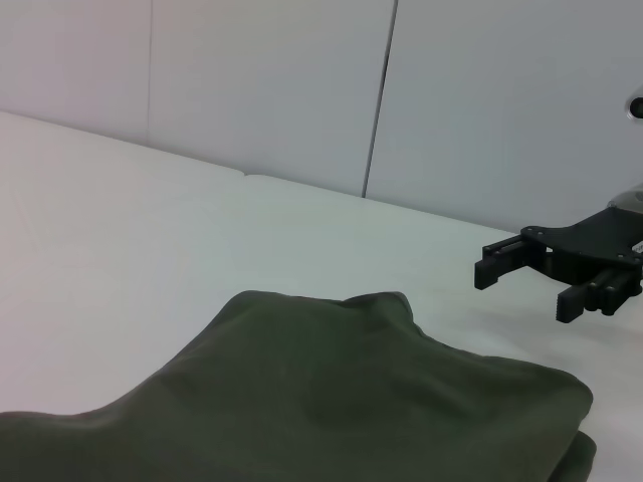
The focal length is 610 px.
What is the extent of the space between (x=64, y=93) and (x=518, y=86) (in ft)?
2.325

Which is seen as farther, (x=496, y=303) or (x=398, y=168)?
(x=398, y=168)

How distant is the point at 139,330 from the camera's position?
0.441 meters

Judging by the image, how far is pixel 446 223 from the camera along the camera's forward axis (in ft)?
2.640

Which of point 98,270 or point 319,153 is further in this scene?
point 319,153

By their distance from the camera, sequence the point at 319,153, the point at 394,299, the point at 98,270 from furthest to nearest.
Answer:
1. the point at 319,153
2. the point at 98,270
3. the point at 394,299

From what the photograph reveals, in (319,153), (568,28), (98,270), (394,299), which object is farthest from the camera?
(319,153)

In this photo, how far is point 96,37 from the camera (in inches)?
37.65

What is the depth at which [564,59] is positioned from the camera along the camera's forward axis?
0.725m

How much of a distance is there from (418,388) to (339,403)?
47mm

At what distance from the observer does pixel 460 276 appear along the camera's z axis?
630mm

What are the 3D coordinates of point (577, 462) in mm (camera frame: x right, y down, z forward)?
(154, 128, 362)

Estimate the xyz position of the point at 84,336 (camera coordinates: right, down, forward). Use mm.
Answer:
(-158, 63, 424)

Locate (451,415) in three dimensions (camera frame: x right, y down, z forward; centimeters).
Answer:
(7.7, 9.6, 34.7)

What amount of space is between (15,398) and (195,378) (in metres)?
0.105

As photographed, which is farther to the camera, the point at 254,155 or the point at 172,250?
the point at 254,155

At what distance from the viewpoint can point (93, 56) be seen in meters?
0.969

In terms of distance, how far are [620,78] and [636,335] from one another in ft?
1.056

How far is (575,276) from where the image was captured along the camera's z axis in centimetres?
42.8

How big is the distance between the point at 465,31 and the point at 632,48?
0.188 m

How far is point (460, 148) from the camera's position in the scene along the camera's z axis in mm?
800

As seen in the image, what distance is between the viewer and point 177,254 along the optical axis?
0.585 metres

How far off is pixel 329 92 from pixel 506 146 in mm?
247
